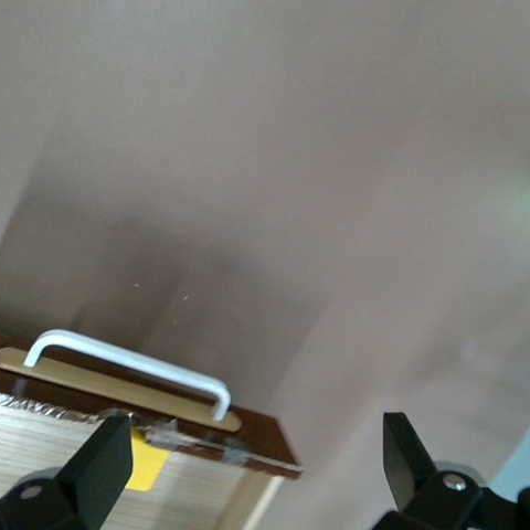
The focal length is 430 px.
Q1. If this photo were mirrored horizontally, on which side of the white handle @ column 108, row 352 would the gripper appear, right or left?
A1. left

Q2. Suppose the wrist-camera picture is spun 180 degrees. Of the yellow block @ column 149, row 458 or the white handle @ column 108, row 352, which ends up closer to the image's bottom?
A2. the white handle

